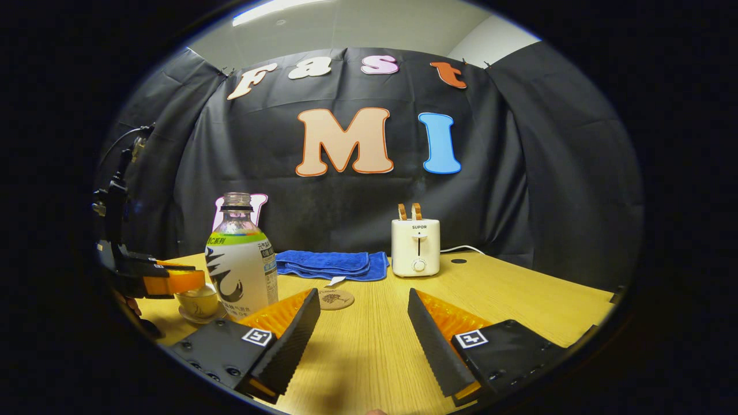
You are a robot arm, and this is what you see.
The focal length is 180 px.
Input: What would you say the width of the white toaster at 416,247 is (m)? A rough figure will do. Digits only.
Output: 0.13
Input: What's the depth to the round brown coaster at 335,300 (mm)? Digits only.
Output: 341
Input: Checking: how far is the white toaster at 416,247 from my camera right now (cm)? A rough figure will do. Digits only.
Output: 45
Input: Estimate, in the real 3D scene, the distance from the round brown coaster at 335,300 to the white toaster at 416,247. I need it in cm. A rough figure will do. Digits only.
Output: 24
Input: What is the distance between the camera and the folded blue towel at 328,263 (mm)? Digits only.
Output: 530
